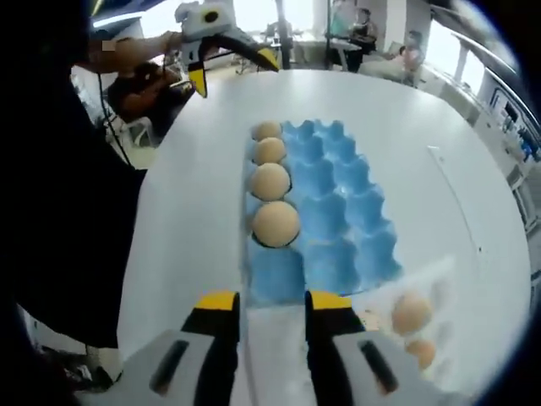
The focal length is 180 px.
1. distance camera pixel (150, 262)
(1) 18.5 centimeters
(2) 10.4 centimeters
1
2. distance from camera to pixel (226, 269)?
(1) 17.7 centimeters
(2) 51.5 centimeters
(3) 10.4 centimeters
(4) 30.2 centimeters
1
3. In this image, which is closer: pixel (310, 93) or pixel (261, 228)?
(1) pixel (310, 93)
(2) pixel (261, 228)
2
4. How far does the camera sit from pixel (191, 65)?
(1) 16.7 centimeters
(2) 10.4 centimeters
1
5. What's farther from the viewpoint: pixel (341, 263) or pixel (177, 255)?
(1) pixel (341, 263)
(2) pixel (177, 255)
2
